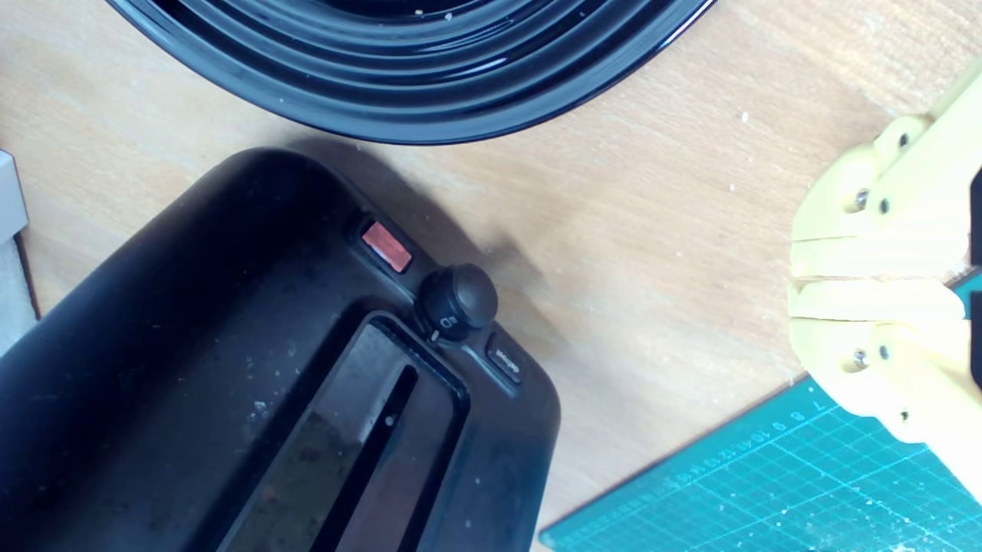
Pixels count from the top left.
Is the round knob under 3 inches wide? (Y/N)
Y
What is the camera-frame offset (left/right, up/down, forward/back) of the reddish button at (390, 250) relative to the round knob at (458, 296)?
Left 1.4 inches, then up 0.9 inches, then forward 0.3 inches
